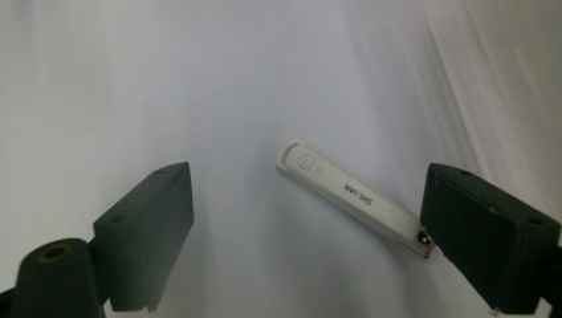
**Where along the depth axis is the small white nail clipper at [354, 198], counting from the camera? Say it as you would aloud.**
eleven centimetres

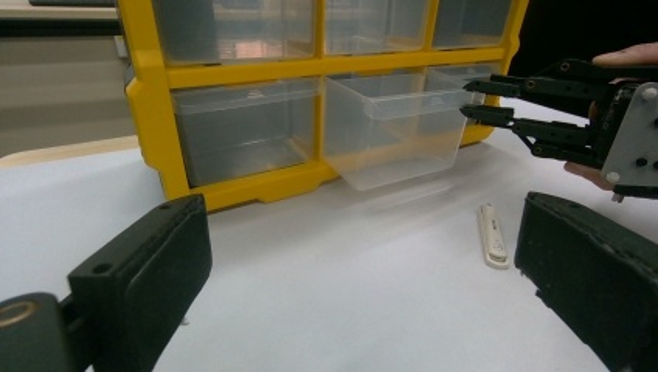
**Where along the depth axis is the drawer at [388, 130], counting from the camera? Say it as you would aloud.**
twenty-six centimetres

